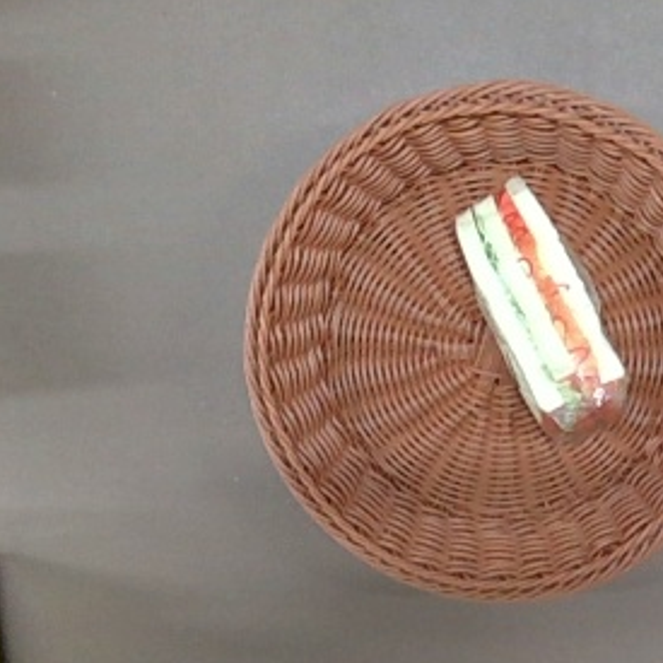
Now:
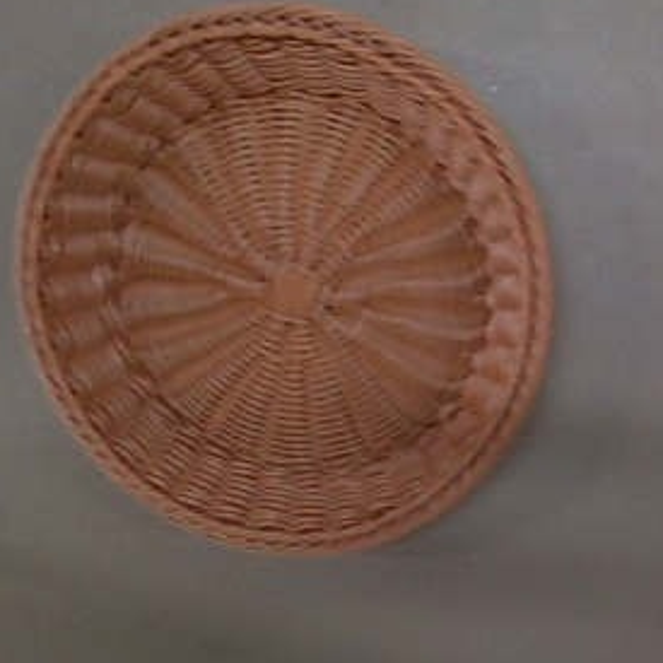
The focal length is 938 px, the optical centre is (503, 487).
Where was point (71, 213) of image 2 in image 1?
[290, 301]
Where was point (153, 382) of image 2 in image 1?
[367, 451]
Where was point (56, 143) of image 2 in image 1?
[282, 237]
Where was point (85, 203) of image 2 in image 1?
[301, 291]
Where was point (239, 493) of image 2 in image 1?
[463, 547]
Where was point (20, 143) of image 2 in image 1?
[224, 244]
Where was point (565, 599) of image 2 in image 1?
out of view
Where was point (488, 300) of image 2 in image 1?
out of view
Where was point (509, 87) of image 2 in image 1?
out of view
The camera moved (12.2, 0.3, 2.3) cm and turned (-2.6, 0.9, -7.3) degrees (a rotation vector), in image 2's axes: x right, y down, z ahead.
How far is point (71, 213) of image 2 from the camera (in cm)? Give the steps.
Match in image 1: (290, 301)
Lens distortion: small
With the camera's turn undone = (290, 301) rotated by (2.6, -0.9, 7.3) degrees = (301, 229)
Shift in x = 301 - 71 = 230 px
Pixels from centre = 301 - 503 = -202 px
Depth = (focal length × move right - pixels from centre × move ahead) / shift = (938 × 12.2 - (-202) × 2.3) / 230 = (11443.6 - (-464.6)) / 230 = 11908.2 / 230 = 51.8 cm
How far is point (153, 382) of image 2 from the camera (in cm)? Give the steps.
Match in image 1: (367, 451)
Lens distortion: small
With the camera's turn undone = (367, 451) rotated by (2.6, -0.9, 7.3) degrees = (360, 390)
Shift in x = 360 - 153 = 207 px
Pixels from centre = 360 - 503 = -143 px
Depth = (focal length × move right - pixels from centre × move ahead) / shift = (938 × 12.2 - (-143) × 2.3) / 207 = (11443.6 - (-328.9)) / 207 = 11772.5 / 207 = 56.9 cm
